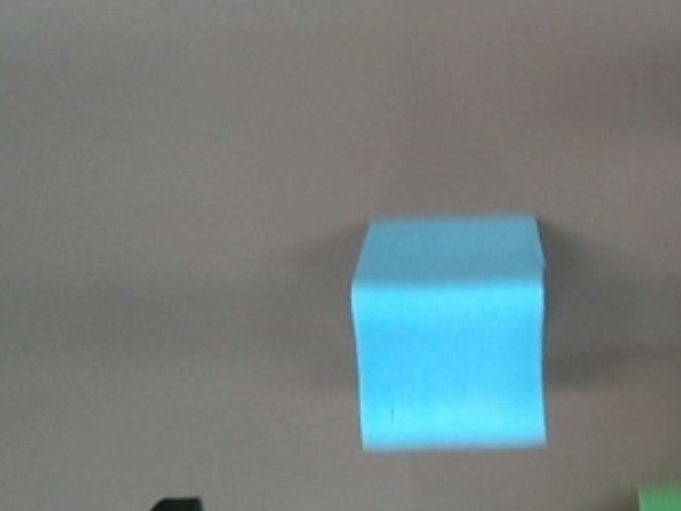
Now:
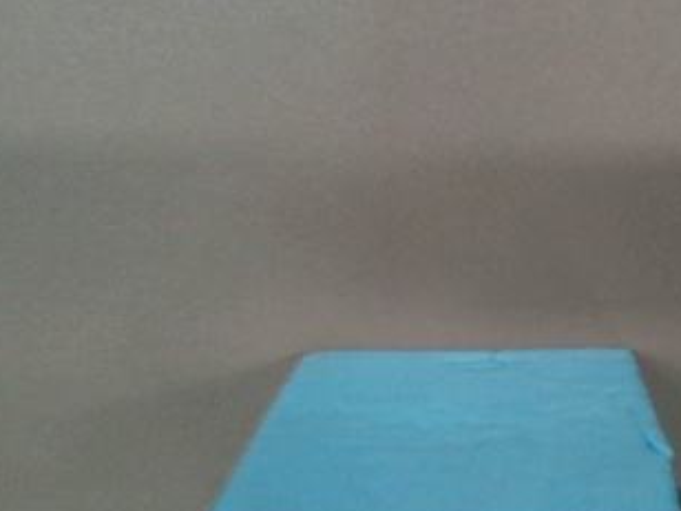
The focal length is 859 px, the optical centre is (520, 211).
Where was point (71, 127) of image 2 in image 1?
[247, 112]
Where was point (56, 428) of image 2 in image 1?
[240, 264]
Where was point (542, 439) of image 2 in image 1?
[486, 257]
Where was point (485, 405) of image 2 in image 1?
[460, 244]
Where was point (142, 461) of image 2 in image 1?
[286, 280]
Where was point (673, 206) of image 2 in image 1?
[552, 146]
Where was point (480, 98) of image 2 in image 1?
[454, 95]
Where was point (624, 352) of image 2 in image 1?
[531, 217]
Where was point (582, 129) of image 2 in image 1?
[505, 109]
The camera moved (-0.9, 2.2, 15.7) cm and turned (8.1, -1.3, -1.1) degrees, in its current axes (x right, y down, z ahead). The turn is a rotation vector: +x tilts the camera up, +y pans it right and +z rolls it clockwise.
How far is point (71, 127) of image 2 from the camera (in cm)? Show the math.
Match in image 1: (247, 112)
Lens distortion: small
With the camera's turn undone = (247, 112) rotated by (-8.1, 1.3, 1.1) degrees = (271, 229)
Disparity in x = 271 − 71 = 200 px
Pixels from centre = 271 − 520 = -249 px
Depth = (focal length × move right − pixels from centre × move ahead) ÷ disparity = (859 × (-0.9) − (-249) × 15.7) ÷ 200 = (-773.1 − (-3909.3)) ÷ 200 = 3136.2 ÷ 200 = 15.7 cm
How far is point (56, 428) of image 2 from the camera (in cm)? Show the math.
Match in image 1: (240, 264)
Lens distortion: small
With the camera's turn undone = (240, 264) rotated by (-8.1, 1.3, 1.1) degrees = (254, 382)
Disparity in x = 254 − 56 = 198 px
Pixels from centre = 254 − 520 = -266 px
Depth = (focal length × move right − pixels from centre × move ahead) ÷ disparity = (859 × (-0.9) − (-266) × 15.7) ÷ 198 = (-773.1 − (-4176.2)) ÷ 198 = 3403.1 ÷ 198 = 17.2 cm
